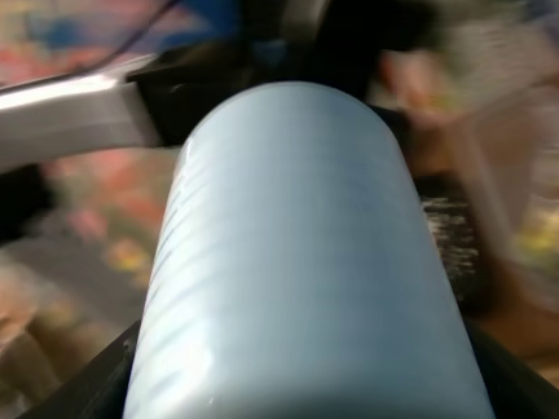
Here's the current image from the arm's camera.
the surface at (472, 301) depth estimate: 482 mm
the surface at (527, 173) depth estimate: 585 mm
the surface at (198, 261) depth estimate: 79 mm
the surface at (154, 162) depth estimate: 1084 mm
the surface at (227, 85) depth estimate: 260 mm
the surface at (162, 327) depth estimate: 76 mm
